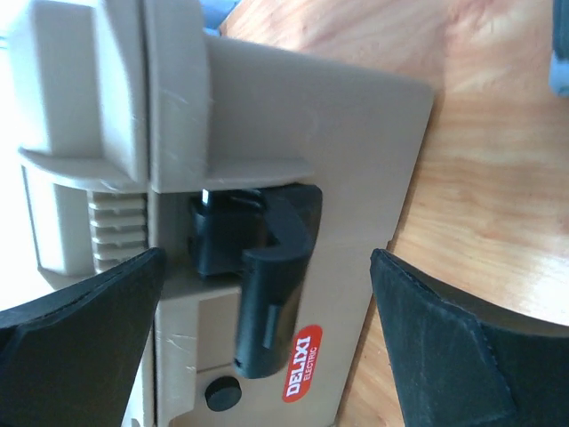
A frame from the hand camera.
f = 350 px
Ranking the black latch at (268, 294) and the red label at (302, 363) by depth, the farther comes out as the red label.
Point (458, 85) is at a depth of 204 mm.
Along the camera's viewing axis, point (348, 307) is 263 mm out.
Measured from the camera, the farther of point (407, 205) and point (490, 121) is point (407, 205).
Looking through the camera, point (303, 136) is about 169 mm away.
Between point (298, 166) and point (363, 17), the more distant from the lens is point (363, 17).
